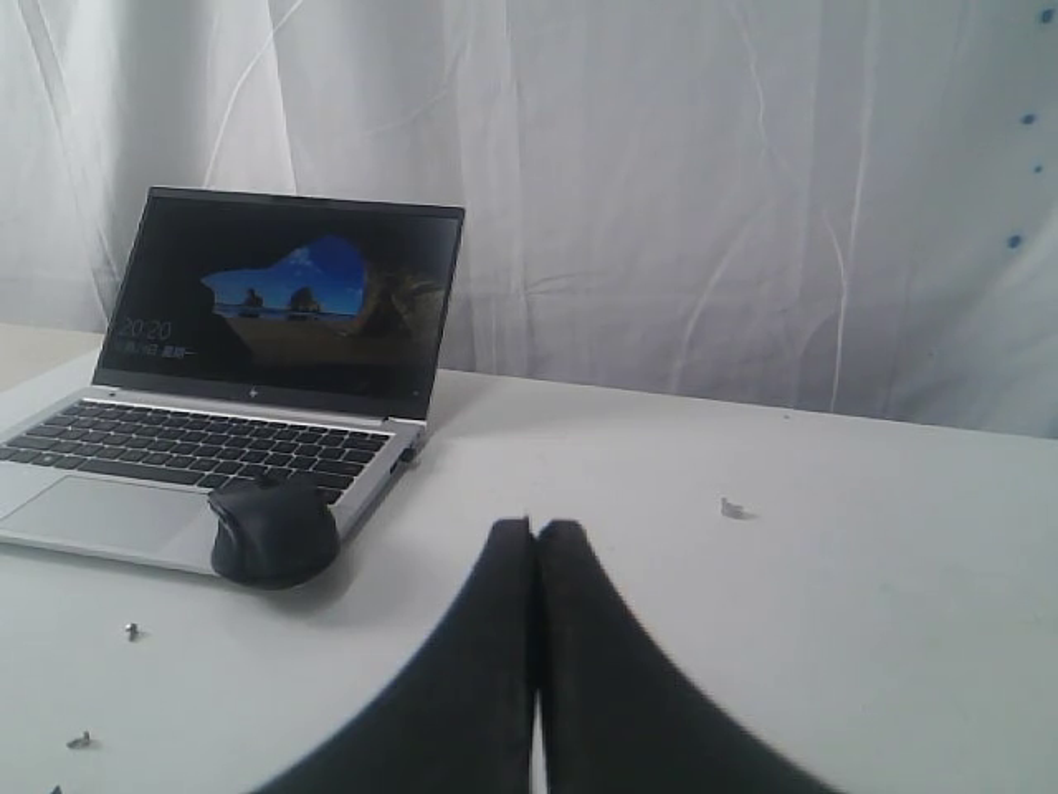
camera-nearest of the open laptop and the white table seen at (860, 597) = white table
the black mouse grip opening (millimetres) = 68
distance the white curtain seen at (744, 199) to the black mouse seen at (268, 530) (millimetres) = 529
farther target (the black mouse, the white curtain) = white curtain
